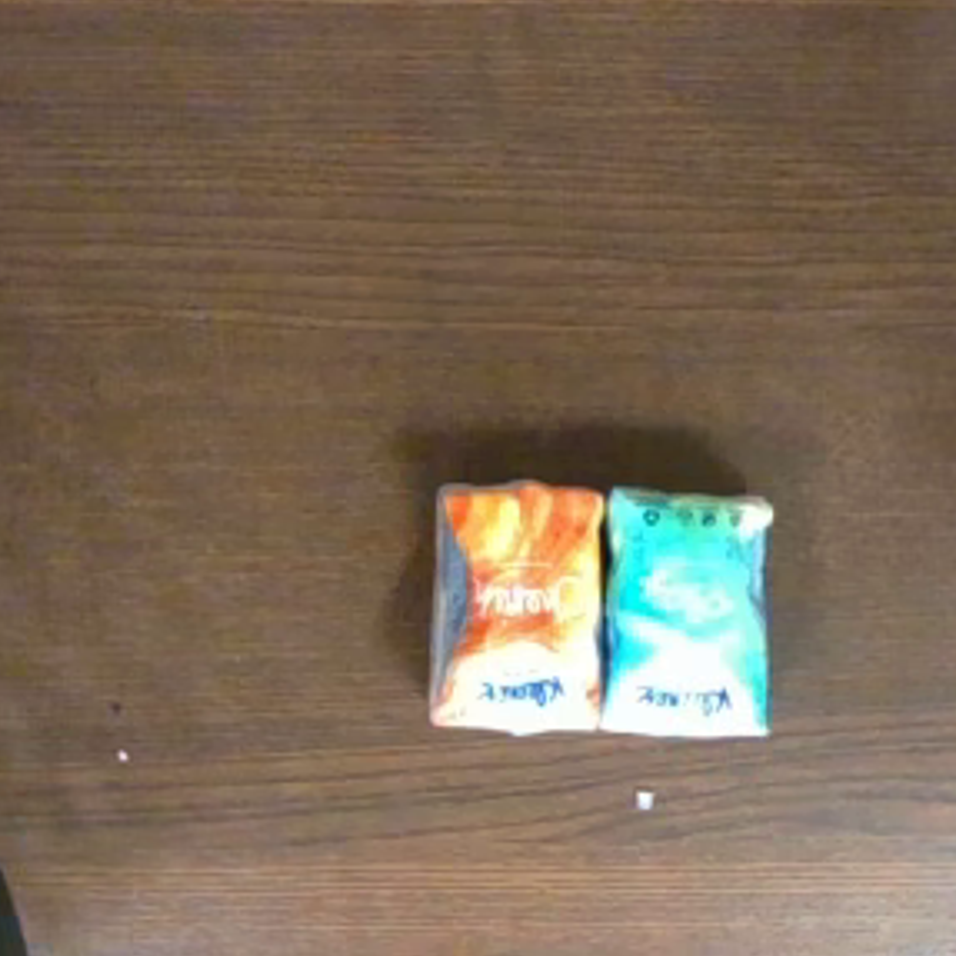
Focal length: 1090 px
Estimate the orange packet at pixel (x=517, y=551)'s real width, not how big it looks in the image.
2.0 in
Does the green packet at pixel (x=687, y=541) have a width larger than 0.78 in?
yes
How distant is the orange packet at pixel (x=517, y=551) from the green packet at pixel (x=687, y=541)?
2.0 in
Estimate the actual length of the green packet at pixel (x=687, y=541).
2.9 in
